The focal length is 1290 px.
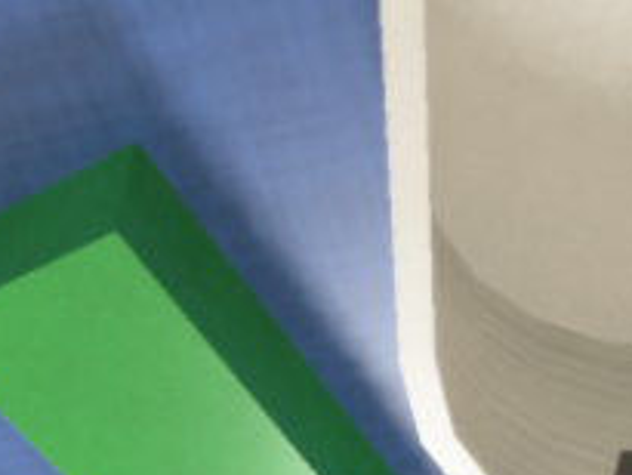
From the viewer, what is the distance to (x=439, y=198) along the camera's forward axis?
185 mm

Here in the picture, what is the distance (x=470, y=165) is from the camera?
0.596 ft

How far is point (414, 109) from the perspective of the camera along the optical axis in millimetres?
127

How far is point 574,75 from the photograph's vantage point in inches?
6.81

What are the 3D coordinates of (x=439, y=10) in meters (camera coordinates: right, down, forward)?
(0.015, -0.028, 0.168)

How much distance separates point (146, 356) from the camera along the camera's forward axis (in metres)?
0.180

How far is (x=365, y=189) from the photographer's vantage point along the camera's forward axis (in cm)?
18.8

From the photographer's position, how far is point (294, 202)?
0.622 ft

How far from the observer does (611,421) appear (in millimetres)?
187

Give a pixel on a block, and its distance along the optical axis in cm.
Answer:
[192, 424], 18.8 cm
